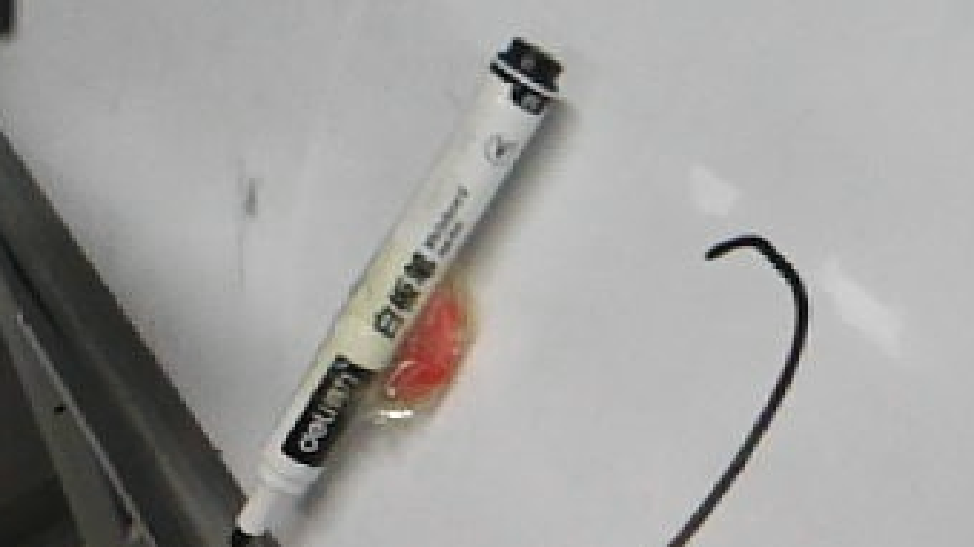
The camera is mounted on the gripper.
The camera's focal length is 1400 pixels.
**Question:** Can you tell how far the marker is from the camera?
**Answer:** Around 29.6cm.

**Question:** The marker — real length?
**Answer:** Around 13.7cm.

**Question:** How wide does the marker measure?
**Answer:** Around 1.5cm.

